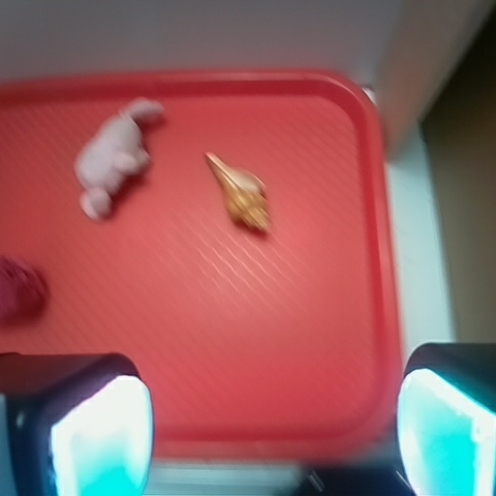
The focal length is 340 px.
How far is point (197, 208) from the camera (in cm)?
28.7
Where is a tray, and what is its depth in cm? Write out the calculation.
Position in the image: (259, 338)
Opposite edges: (174, 72), (174, 457)
Span in pixels = 457 - 72 = 385 px
True span ≈ 32.1 cm
Distance from the camera = focal length × true span / span in pixels = 340 × 32.1 / 385 = 28.3 cm
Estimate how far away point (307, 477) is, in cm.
24.1
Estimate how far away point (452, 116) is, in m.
0.259
